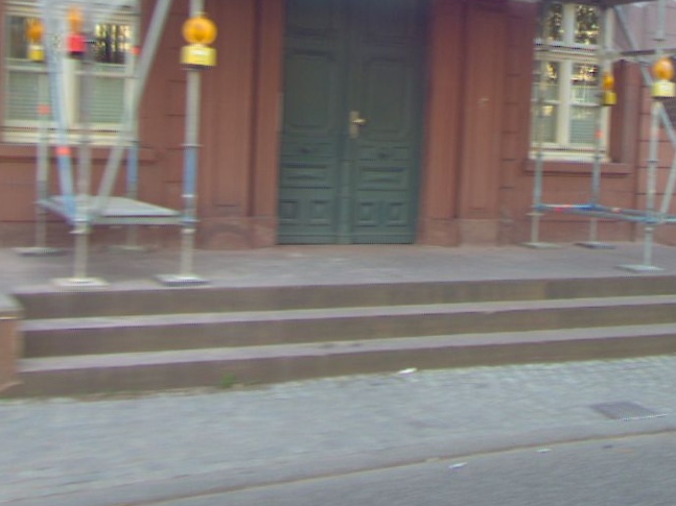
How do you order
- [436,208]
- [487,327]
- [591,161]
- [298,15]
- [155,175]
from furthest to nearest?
[591,161]
[436,208]
[298,15]
[155,175]
[487,327]

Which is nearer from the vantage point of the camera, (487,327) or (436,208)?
(487,327)

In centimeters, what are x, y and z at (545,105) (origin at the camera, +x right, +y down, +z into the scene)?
(223, -152, 1099)

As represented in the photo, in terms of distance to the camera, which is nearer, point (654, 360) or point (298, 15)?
point (654, 360)

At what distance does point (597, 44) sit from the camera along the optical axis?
10.4m

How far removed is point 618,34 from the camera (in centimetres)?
1069

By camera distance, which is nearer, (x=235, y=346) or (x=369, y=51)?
(x=235, y=346)

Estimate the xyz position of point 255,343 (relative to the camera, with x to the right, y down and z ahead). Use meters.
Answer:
(-0.54, 0.57, 6.79)

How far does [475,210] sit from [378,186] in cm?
99

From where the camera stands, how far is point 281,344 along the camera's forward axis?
6.81m

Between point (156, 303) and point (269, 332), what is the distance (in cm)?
78

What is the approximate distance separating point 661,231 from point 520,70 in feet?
8.35

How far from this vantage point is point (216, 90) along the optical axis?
8801 millimetres

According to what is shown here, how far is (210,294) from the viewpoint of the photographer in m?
7.01

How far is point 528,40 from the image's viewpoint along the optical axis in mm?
10339

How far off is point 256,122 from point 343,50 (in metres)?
1.17

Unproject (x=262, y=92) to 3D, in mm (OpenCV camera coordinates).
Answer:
(-670, -1371, 9047)

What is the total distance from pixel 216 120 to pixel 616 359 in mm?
3800

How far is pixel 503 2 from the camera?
33.0 ft

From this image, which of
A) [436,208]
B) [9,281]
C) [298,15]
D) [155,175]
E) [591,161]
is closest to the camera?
[9,281]

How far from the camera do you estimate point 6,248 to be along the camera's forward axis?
8.14 m

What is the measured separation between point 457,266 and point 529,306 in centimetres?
67

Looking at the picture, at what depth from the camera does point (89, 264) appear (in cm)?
743
